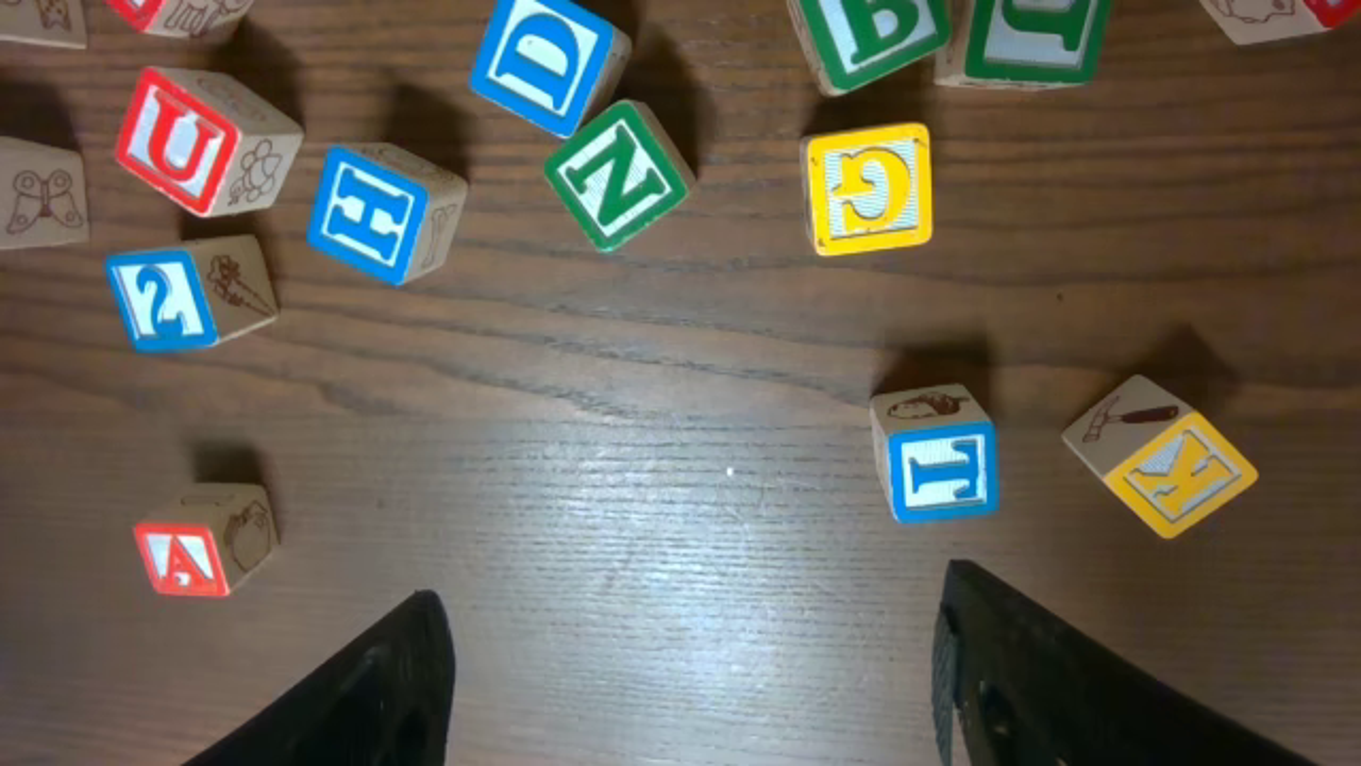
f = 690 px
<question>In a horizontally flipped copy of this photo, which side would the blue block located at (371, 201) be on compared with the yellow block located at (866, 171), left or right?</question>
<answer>right</answer>
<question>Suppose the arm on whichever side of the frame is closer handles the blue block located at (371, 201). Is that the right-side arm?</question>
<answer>no</answer>
